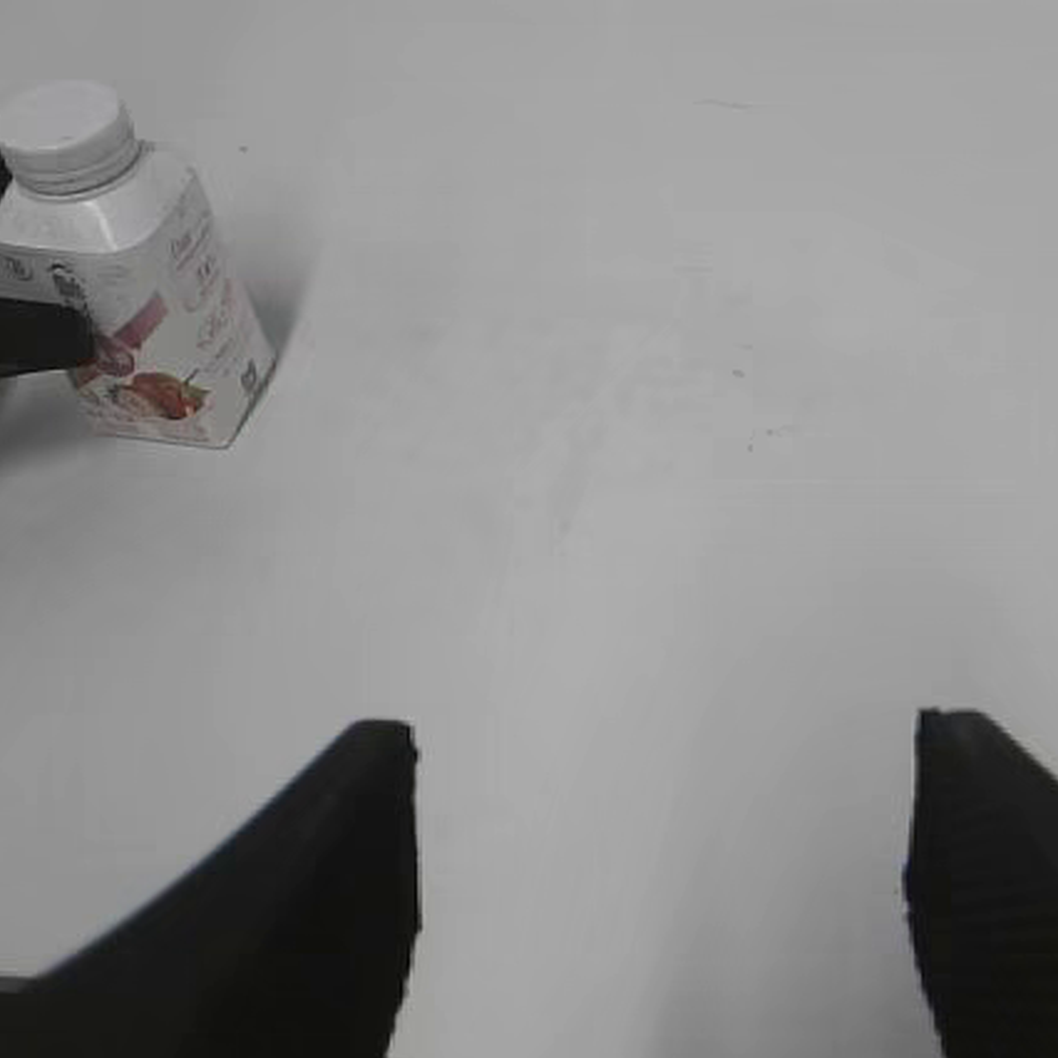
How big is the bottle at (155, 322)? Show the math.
Physical span ~ 13.2 cm
Endpoints: (30, 93), (223, 446)
Span in the image = sqrt((223 - 30)**2 + (446 - 93)**2) = 402 px
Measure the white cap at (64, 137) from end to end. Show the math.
Physical span ~ 3.9 cm
Endpoints: (4, 158), (128, 116)
Span in the image = sqrt((128 - 4)**2 + (158 - 116)**2) = 131 px
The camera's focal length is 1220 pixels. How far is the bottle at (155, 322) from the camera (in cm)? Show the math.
Distance from the camera = focal length * physical span / span in the image = 1220 * 13.2 / 402 = 40.1 cm
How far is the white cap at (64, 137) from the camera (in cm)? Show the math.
Distance from the camera = focal length * physical span / span in the image = 1220 * 3.9 / 131 = 36.3 cm
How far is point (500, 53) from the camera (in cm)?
61.4
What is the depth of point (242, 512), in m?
0.444
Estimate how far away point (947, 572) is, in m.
0.418
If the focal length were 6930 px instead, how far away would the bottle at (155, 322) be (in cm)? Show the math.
Distance from the camera = focal length * physical span / span in the image = 6930 * 13.2 / 402 = 227.6 cm
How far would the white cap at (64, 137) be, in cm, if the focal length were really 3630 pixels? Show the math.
Distance from the camera = focal length * physical span / span in the image = 3630 * 3.9 / 131 = 108.1 cm
